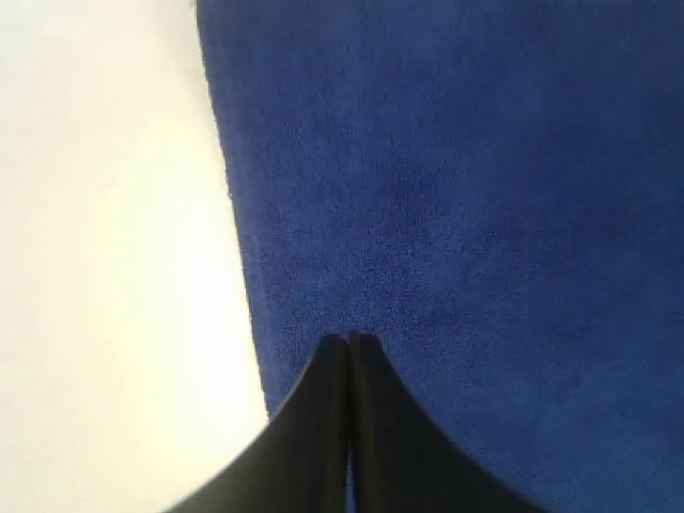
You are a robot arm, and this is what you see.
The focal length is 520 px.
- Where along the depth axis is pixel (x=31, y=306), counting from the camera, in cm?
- Approx. 19.8 cm.
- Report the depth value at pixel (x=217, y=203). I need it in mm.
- Approx. 193 mm.
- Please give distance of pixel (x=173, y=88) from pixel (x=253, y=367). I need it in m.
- Approx. 0.105 m.
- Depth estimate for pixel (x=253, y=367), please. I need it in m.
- Approx. 0.192 m.
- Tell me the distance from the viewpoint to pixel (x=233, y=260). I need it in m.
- Approx. 0.192 m.
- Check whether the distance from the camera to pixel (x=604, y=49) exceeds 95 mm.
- Yes.
